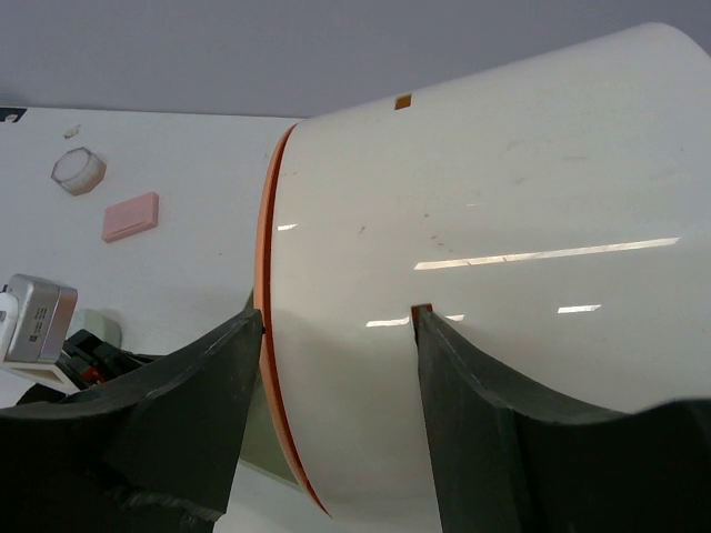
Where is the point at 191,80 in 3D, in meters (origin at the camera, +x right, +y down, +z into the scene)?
(-0.219, -0.256, 0.574)

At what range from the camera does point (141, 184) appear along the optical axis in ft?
1.95

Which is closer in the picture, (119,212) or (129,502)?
(129,502)

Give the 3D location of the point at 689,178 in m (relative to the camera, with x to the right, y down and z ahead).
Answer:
(0.097, -0.028, 0.125)

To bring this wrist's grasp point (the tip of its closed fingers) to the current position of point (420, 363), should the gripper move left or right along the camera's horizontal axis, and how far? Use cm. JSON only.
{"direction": "right", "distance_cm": 2.7}

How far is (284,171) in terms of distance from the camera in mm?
174

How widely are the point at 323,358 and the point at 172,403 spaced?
0.07 m

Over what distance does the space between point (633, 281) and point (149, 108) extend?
2.355ft

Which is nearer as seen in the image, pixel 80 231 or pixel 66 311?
pixel 66 311

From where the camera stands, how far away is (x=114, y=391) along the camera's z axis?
8.1cm

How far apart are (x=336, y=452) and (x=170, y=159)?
22.22 inches

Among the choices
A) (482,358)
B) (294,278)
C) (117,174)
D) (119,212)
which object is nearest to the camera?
(482,358)

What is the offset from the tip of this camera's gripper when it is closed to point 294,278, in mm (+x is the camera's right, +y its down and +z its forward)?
(-15, -15, 1)

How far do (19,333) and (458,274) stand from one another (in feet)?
0.73

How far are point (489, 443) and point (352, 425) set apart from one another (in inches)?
3.08

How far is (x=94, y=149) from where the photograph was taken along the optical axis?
66.0 cm

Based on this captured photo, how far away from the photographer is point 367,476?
151mm

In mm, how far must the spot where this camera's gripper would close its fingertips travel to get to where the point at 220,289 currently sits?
359

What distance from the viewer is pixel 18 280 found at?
0.22m

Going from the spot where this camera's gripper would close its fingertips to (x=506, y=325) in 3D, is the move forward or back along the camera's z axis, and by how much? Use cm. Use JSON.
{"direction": "back", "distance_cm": 2.1}

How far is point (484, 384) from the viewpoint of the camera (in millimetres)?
85

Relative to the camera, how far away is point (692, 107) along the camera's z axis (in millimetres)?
135

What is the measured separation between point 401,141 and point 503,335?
0.259ft

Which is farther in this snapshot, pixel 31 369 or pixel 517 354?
pixel 31 369

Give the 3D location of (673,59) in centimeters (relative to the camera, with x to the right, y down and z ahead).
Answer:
(10.8, -7.3, 14.6)

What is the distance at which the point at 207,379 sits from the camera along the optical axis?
0.10m

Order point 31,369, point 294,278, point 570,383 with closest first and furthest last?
point 570,383
point 294,278
point 31,369
